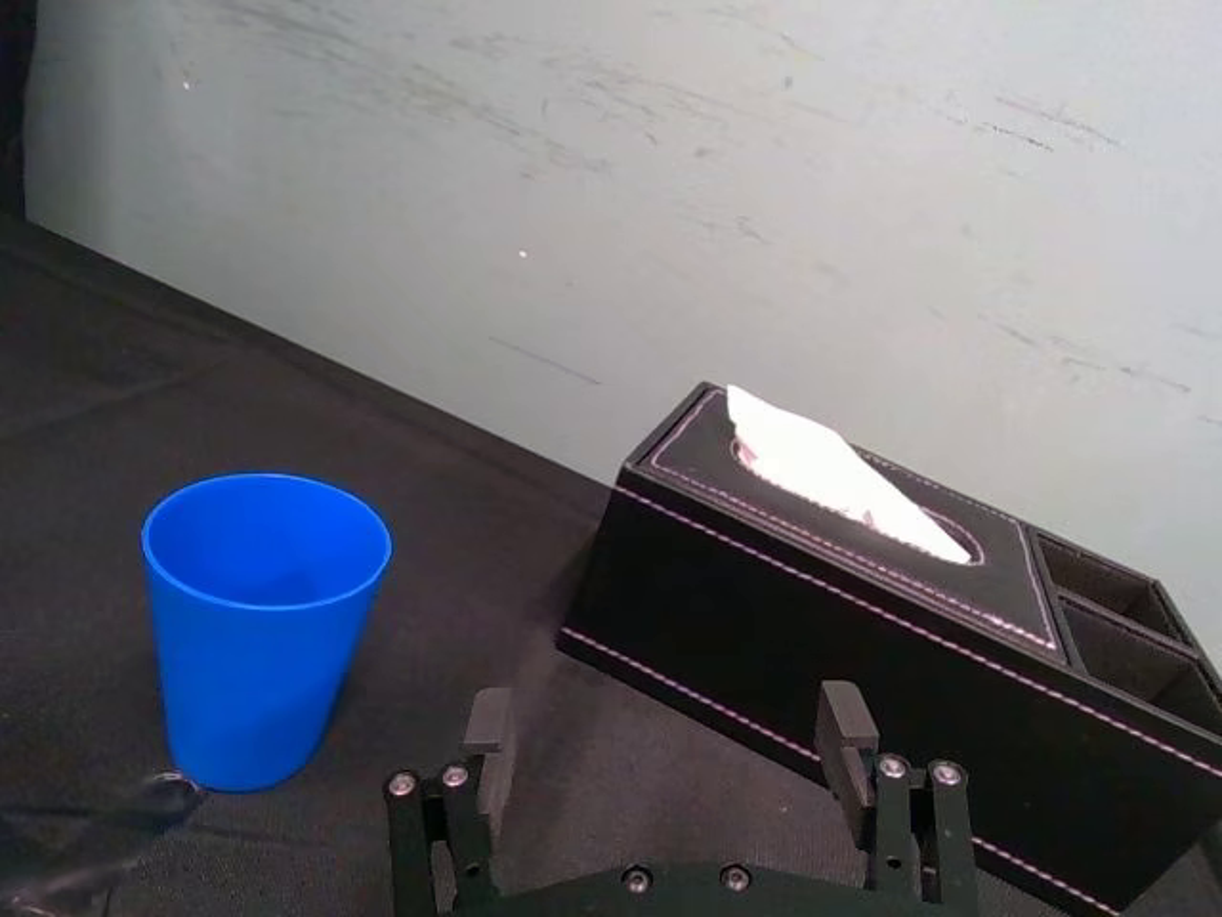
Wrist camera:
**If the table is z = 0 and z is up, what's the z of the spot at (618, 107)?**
Its height is 18.6 cm.

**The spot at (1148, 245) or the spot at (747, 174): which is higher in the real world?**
The spot at (1148, 245) is higher.

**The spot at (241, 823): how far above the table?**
Its height is 0.0 cm.

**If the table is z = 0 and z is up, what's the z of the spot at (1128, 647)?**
Its height is 8.3 cm.

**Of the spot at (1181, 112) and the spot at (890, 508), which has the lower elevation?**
The spot at (890, 508) is lower.

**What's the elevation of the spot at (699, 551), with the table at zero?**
Its height is 7.5 cm.

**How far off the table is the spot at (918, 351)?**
Its height is 9.6 cm.

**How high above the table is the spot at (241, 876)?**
Its height is 0.0 cm.

